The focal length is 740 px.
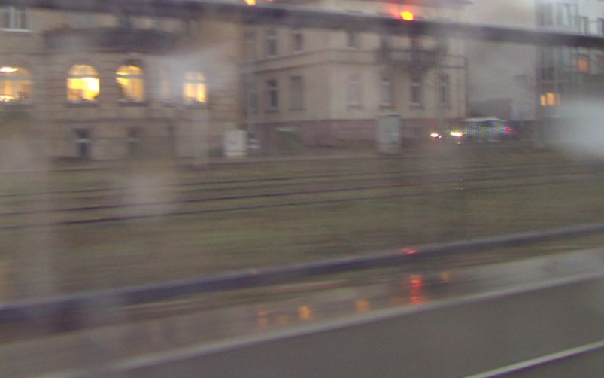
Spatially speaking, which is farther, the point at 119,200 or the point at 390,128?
the point at 390,128

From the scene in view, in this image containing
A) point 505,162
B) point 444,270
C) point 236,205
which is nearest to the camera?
point 505,162

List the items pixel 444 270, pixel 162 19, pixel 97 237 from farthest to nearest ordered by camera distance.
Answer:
pixel 162 19 → pixel 97 237 → pixel 444 270

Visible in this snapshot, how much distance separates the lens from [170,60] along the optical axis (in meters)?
40.1

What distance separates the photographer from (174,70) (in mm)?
41576

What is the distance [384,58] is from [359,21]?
2.88 m

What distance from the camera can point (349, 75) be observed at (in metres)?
50.4

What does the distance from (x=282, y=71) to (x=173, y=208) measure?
147 ft

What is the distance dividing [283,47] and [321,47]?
4021mm

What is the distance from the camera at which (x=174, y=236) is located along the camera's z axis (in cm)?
621

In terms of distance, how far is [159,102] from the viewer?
38.7 m

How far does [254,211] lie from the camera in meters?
8.04

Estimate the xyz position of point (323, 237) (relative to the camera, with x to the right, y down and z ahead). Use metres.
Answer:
(0.15, 0.36, 5.93)

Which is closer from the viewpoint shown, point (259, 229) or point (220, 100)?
point (259, 229)

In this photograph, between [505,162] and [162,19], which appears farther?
[162,19]

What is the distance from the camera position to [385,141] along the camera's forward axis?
1373 inches

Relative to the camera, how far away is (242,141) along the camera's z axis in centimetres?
4014

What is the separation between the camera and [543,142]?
11.9 ft

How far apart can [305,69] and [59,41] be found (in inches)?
1931

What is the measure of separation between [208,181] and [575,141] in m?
9.85

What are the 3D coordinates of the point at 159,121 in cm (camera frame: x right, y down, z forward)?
(-761, -340, 3861)

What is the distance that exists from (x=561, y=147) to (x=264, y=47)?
170 feet

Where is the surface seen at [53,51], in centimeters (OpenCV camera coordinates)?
(-71, -38, 204)
